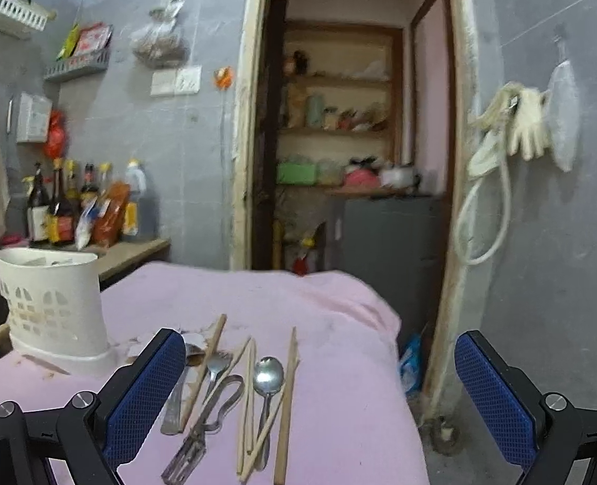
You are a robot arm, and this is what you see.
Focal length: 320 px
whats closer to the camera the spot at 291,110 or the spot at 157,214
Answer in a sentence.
Between the spot at 291,110 and the spot at 157,214, the one more in the foreground is the spot at 157,214.
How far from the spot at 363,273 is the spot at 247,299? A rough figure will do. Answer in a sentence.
The 3D distance between the spot at 247,299 and the spot at 363,273 comes to 91 centimeters.
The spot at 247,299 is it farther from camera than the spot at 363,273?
No
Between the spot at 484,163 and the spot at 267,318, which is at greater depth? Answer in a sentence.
In this photo, of the spot at 484,163 and the spot at 267,318, the more distant one is the spot at 484,163.
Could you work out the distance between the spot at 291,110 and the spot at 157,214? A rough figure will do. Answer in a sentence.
The estimated distance from the spot at 157,214 to the spot at 291,110 is 150 centimeters.
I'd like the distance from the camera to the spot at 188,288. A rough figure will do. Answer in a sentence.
The estimated depth of the spot at 188,288 from the camera is 56 centimeters.
